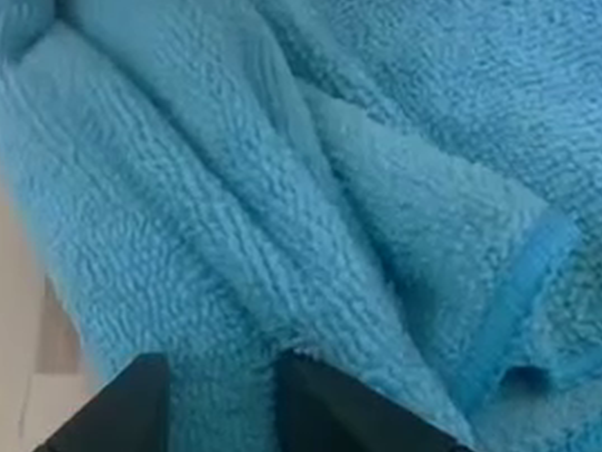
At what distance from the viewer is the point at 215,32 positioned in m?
0.135

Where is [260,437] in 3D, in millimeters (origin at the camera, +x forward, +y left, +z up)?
(105, 6, -31)

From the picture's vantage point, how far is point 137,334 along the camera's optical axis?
4.34 inches

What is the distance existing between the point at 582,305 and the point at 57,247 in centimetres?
8.4

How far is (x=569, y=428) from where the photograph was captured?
0.373 feet

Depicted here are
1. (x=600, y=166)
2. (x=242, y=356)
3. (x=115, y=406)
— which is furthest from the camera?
(x=600, y=166)

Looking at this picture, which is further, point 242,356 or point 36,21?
point 36,21

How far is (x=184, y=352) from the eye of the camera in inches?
4.26

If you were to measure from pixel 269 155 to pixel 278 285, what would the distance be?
0.077 ft

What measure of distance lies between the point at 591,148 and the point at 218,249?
0.225 feet

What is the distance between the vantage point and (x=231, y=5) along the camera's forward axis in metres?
0.141

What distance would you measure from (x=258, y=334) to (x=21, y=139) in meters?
0.058

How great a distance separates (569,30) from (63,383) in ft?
0.387

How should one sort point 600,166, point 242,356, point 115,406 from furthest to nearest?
point 600,166 → point 242,356 → point 115,406

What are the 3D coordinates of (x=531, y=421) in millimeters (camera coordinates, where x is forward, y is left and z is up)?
(114, -33, -29)

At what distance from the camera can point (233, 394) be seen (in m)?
0.106

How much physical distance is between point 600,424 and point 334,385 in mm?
45

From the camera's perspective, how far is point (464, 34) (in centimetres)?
15.6

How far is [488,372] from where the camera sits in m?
0.113

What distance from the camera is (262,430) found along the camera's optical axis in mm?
105

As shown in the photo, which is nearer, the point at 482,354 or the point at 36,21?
the point at 482,354

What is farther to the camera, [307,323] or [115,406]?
[307,323]

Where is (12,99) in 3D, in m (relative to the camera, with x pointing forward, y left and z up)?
(0.130, 0.054, 0.024)
